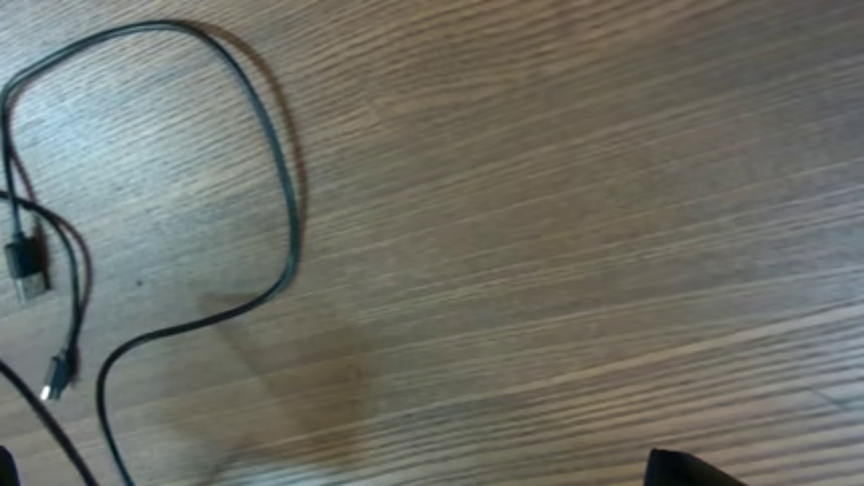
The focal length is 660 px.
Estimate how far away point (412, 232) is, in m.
0.264
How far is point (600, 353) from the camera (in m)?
0.263
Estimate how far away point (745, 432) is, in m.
0.261
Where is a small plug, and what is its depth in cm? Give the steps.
Location: (27, 247)
Opposite edges: (19, 234), (32, 297)
Size in the image = sqrt((32 - 19)^2 + (297 - 234)^2) = 64 px
True size: about 3.2 cm
Distance = focal length * true size / size in the image = 660 * 3.2 / 64 = 33.0 cm
